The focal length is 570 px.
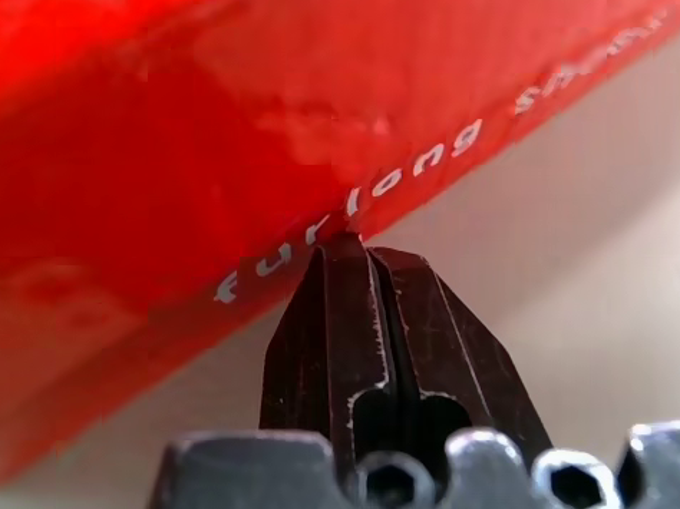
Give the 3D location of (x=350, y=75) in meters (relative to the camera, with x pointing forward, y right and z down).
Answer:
(0.065, 0.001, -0.021)

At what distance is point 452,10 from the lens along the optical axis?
0.067 m

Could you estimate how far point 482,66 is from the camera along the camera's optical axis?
0.258ft

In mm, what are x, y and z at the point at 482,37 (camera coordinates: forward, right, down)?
(73, 19, -28)

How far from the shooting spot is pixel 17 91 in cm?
6.6

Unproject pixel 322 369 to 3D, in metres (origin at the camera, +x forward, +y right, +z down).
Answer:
(0.064, -0.002, 0.013)

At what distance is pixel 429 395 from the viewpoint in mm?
62

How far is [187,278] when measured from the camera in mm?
79

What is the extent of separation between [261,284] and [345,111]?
0.120 ft

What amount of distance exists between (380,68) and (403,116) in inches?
0.43

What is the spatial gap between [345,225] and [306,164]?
0.022m

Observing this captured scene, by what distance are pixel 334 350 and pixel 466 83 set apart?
43mm

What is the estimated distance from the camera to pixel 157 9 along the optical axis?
5.5cm

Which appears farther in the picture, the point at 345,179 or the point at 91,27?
the point at 345,179

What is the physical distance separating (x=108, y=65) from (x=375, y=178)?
4.3 centimetres

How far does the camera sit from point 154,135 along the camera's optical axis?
0.203ft

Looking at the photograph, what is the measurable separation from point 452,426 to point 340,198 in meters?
0.037

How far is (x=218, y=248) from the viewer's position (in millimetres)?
77

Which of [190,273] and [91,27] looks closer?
[91,27]

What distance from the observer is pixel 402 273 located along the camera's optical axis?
7.7 centimetres
